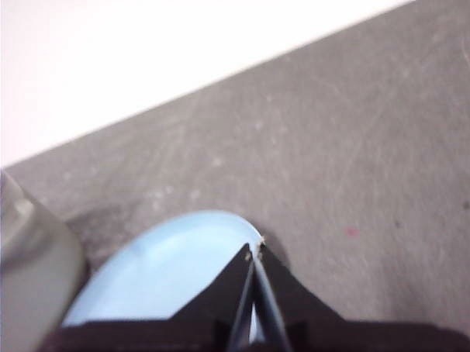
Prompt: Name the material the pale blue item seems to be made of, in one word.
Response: Plastic

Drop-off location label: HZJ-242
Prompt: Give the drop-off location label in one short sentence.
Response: The drop-off location label is HZJ-242.

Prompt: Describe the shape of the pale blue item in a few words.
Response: Round and flat

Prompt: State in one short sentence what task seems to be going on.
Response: The gripper seems to be reaching over a pale blue plate on a grey surface.

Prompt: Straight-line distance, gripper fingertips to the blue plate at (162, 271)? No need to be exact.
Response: 0.25 m.

